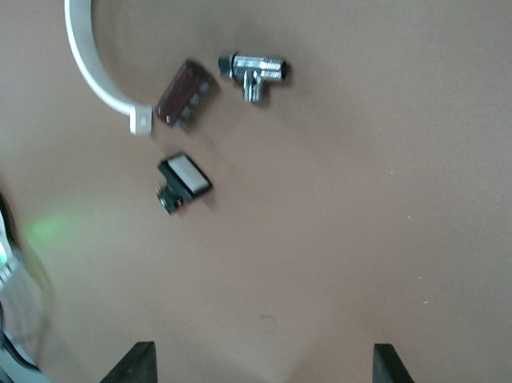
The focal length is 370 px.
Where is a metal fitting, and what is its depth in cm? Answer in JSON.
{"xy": [250, 69], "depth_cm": 31.2}
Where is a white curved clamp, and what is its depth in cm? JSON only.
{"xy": [79, 24], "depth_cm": 36.8}
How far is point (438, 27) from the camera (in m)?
0.269
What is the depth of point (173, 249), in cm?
44.1
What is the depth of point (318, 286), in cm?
38.3
